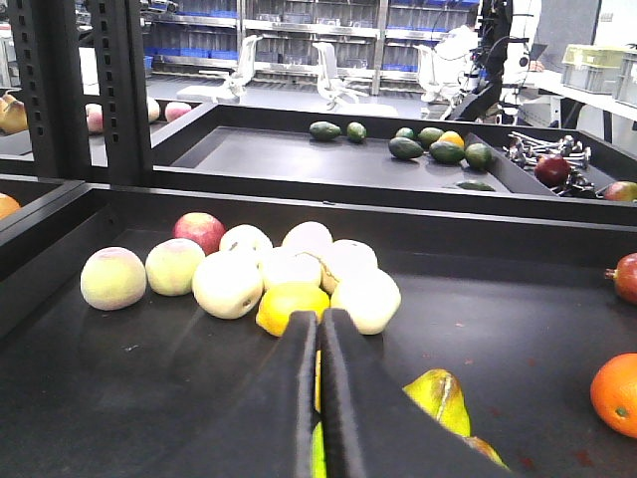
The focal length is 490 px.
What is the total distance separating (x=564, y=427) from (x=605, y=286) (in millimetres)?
356

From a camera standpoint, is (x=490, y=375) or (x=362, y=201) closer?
(x=490, y=375)

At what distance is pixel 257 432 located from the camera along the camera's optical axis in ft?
0.223

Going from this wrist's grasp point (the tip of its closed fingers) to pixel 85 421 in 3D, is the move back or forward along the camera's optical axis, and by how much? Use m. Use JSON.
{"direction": "forward", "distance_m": 0.335}

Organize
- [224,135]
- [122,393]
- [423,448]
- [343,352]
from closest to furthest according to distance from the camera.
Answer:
[423,448] → [343,352] → [122,393] → [224,135]

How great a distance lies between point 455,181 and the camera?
1.213 metres

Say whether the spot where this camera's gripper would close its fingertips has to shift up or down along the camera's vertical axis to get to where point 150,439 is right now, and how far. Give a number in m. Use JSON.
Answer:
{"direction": "down", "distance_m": 0.162}

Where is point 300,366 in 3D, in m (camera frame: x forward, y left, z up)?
(0.088, 0.003, -0.026)

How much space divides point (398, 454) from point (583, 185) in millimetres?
1230

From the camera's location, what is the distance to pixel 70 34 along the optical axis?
835mm

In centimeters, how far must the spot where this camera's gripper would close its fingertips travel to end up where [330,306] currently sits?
48.3

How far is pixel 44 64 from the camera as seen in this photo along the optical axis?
807 millimetres

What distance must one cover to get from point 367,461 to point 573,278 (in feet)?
2.710

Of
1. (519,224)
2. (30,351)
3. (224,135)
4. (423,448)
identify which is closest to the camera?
(423,448)

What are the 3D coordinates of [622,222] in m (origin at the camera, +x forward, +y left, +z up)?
(0.895, -0.552, 0.003)

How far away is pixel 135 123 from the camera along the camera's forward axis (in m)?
0.850

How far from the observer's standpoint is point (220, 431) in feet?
0.224

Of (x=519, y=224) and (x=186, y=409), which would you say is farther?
(x=519, y=224)

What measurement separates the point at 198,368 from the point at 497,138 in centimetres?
131.5

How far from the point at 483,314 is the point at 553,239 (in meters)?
0.232

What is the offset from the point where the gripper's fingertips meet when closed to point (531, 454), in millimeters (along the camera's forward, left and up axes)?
(333, -197, -180)

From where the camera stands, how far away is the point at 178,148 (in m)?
1.236

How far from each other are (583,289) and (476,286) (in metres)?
0.165

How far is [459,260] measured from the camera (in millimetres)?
817

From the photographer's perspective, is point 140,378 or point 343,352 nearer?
point 343,352

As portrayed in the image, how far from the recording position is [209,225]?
2.415 feet

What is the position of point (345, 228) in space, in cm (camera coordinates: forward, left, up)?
(82.8, -5.0, -0.8)
